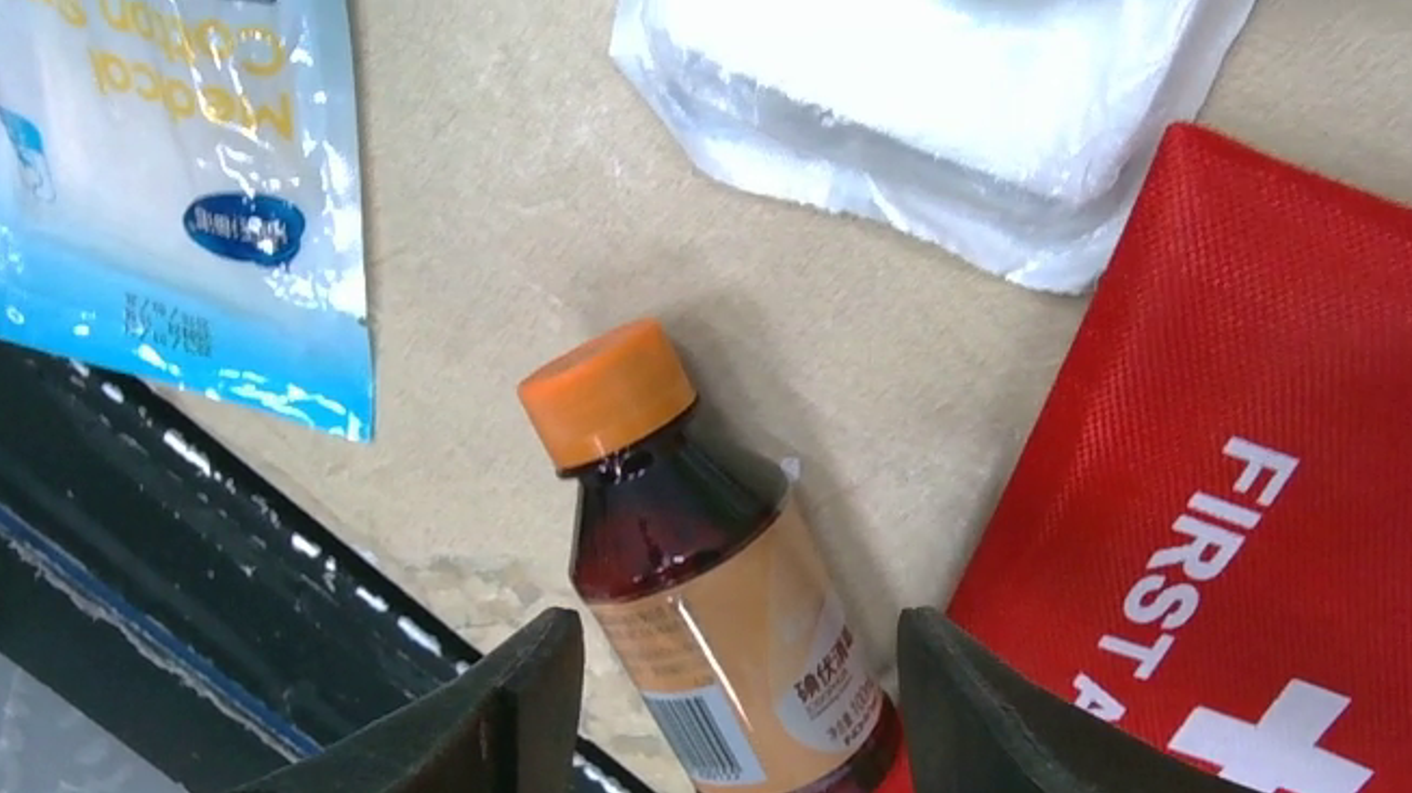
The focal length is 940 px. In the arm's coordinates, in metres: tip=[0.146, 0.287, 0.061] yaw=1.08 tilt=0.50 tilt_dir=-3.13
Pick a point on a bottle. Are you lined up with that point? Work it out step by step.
Bottle: at (701, 586)
Going straight down, the gripper lands at: (764, 572)
Gap right in the picture ≈ -0.010 m
Gap up in the picture ≈ -0.001 m
Picture right, in the arm's axes = (cos(yaw), sin(yaw)) = (cos(1.08), sin(1.08)) = (0.471, 0.882)
Picture up, in the arm's axes = (-sin(yaw), cos(yaw)) = (-0.882, 0.471)
Move = gap right · picture right + gap up · picture up = -0.010 · (0.471, 0.882) + (-0.001) · (-0.882, 0.471) = (-0.004, -0.009) m
Target = tip + move = (0.146, 0.287) + (-0.004, -0.009) = (0.142, 0.278) m
Distance to move = √((-0.004)² + (-0.009)²) = 0.010 m
Lined up (within 0.02 m)? 0.010 < 0.02, so yes
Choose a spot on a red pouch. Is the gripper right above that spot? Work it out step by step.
Red pouch: at (1307, 565)
Going straight down, the gripper lands at: (764, 572)
Gap right in the picture ≈ 0.091 m
Gap up in the picture ≈ 0.003 m
Picture right, in the arm's axes = (cos(yaw), sin(yaw)) = (cos(1.08), sin(1.08)) = (0.471, 0.882)
Picture up, in the arm's axes = (-sin(yaw), cos(yaw)) = (-0.882, 0.471)
Move = gap right · picture right + gap up · picture up = 0.091 · (0.471, 0.882) + 0.003 · (-0.882, 0.471) = (0.040, 0.082) m
Target = tip + move = (0.146, 0.287) + (0.040, 0.082) = (0.186, 0.369) m
Distance to move = √(0.040² + 0.082²) = 0.091 m
Lined up (within 0.02 m)? 0.091 ≥ 0.02, so no
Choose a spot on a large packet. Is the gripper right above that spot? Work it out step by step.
Large packet: at (167, 100)
Going straight down, the gripper lands at: (764, 572)
Gap right in the picture ≈ -0.118 m
Gap up in the picture ≈ 0.075 m
Picture right, in the arm's axes = (cos(yaw), sin(yaw)) = (cos(1.08), sin(1.08)) = (0.471, 0.882)
Picture up, in the arm's axes = (-sin(yaw), cos(yaw)) = (-0.882, 0.471)
Move = gap right · picture right + gap up · picture up = -0.118 · (0.471, 0.882) + 0.075 · (-0.882, 0.471) = (-0.122, -0.069) m
Target = tip + move = (0.146, 0.287) + (-0.122, -0.069) = (0.024, 0.218) m
Distance to move = √((-0.122)² + (-0.069)²) = 0.140 m
Lined up (within 0.02 m)? 0.140 ≥ 0.02, so no
